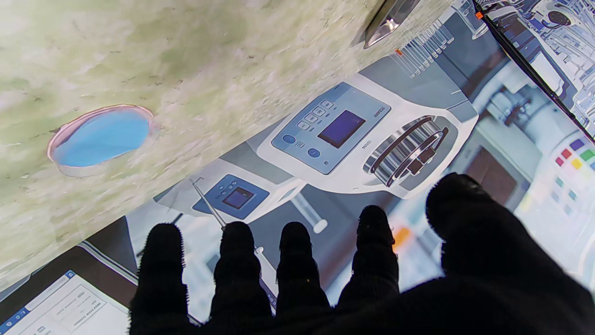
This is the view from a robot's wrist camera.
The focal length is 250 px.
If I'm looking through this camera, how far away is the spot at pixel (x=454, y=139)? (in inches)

I'd say 32.1 in.

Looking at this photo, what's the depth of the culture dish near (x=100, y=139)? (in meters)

Maybe 0.228 m.

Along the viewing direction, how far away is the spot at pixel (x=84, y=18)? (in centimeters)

About 13.8 cm.

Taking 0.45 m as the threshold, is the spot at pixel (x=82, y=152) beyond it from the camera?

No.

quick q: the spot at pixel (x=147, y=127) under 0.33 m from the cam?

Yes.

